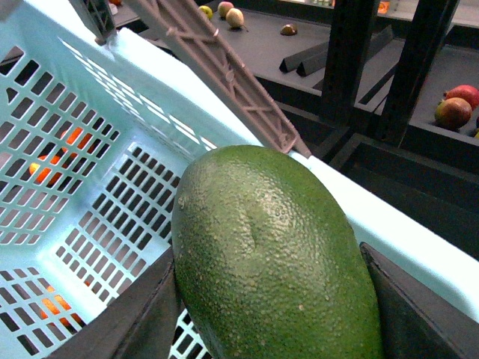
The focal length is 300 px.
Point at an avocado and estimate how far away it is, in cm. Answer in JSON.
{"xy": [269, 232], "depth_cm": 7.1}
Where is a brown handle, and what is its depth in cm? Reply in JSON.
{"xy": [224, 82], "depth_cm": 13.0}
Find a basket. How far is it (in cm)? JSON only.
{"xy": [389, 239], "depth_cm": 13.7}
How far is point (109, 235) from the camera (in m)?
0.386
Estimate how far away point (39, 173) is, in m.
0.320
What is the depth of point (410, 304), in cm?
7.2
